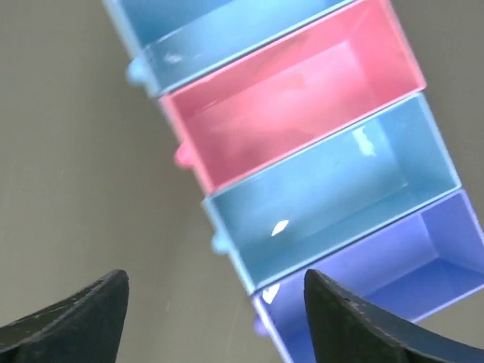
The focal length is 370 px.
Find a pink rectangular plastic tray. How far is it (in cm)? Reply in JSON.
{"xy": [338, 70], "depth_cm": 31.0}
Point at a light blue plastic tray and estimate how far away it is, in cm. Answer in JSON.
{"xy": [383, 168], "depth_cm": 31.9}
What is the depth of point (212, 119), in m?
0.32
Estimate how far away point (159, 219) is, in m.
0.33
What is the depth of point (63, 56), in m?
0.31
